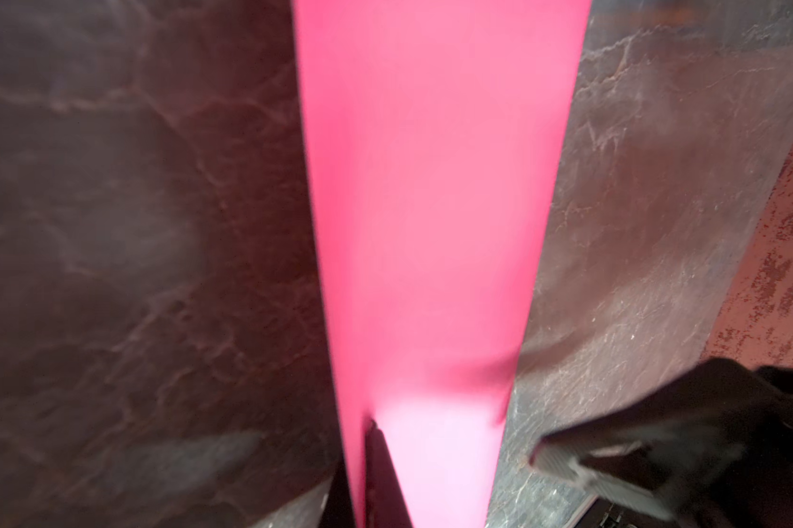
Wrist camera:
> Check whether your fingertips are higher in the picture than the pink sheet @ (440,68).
No.
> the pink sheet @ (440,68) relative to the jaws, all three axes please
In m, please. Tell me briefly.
Move 0.017 meters to the right, 0.092 meters up and 0.021 meters forward.
